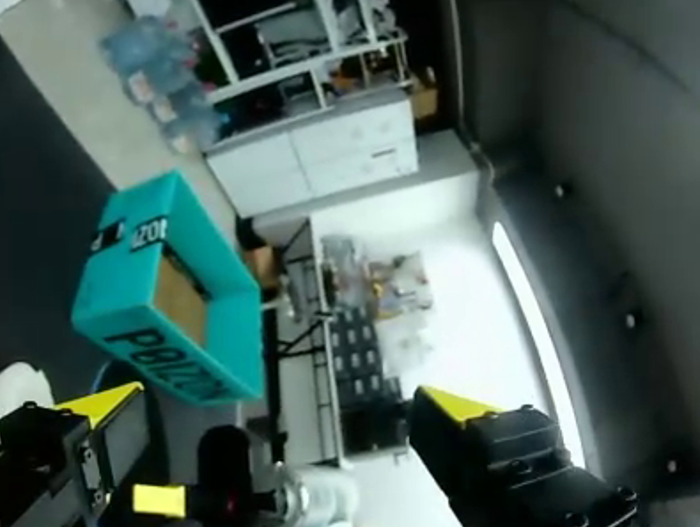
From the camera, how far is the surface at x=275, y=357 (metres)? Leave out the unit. 3.52
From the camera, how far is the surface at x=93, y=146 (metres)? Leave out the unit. 1.54
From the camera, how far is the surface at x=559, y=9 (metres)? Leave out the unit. 2.15
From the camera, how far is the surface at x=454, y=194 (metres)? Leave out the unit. 3.89
